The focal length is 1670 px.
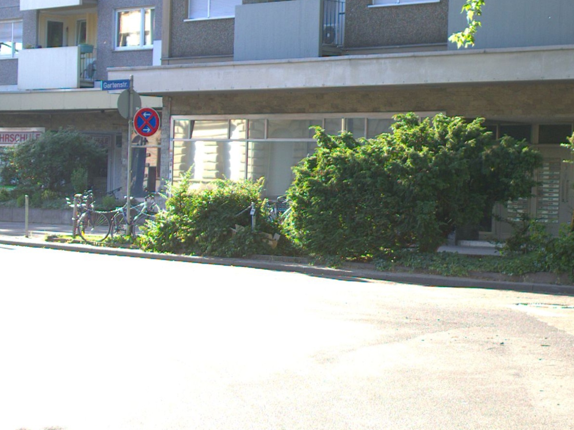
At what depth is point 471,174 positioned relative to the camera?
26216mm

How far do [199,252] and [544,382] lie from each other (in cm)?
1896

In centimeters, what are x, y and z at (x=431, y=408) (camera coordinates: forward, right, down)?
(1114, 96, 128)

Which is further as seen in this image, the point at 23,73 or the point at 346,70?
the point at 23,73

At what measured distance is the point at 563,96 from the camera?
3454 centimetres

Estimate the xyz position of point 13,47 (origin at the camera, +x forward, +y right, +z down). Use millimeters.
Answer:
(61189, -10000, -6085)

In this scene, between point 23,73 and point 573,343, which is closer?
point 573,343

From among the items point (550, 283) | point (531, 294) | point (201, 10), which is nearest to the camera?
point (531, 294)

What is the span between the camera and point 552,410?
1109cm

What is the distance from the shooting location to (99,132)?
58.8 m

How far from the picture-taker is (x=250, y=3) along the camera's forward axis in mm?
42242

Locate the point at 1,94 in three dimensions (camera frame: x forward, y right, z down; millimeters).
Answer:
(58153, -9919, -4156)

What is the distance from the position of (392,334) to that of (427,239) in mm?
11281

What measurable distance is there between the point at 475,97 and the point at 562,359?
2277 centimetres

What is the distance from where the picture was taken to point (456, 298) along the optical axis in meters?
20.9

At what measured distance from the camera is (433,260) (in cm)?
2624

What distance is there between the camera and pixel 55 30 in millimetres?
58626

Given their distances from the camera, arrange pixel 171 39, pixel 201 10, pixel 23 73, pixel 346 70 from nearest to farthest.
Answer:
pixel 346 70
pixel 201 10
pixel 171 39
pixel 23 73

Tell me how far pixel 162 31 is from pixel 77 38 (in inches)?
240

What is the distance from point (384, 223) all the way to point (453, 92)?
10264mm

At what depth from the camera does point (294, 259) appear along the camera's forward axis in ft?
94.7

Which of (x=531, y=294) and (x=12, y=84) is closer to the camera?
(x=531, y=294)

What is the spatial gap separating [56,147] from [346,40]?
1130 centimetres
